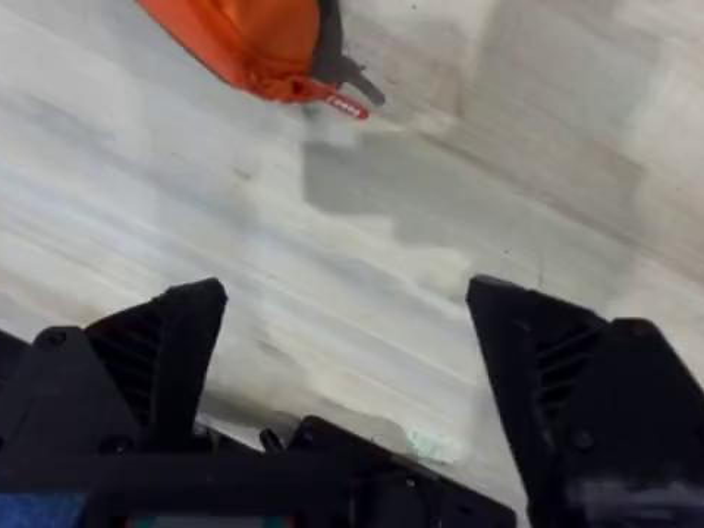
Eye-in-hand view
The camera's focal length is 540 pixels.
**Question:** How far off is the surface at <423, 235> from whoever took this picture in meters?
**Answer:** Around 0.35 m

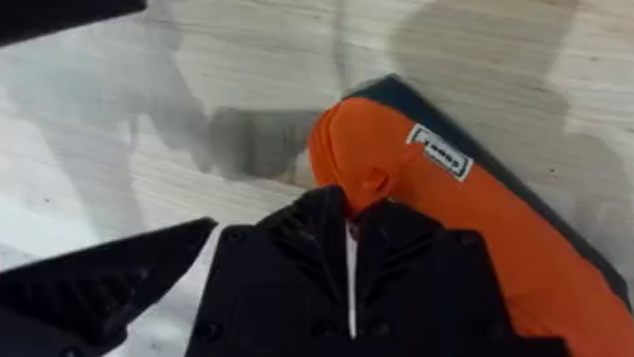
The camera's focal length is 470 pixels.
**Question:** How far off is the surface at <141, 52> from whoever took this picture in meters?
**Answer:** Around 0.33 m

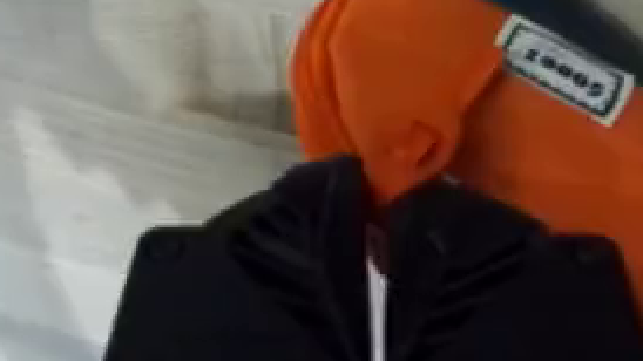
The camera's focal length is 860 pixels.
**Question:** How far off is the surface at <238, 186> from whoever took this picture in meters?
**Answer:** Around 0.34 m

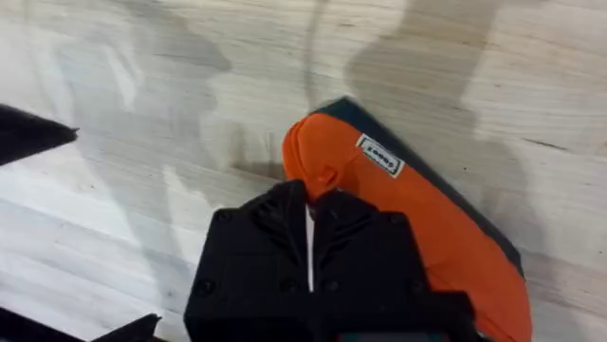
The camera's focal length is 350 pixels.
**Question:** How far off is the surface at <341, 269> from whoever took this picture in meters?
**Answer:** Around 0.11 m

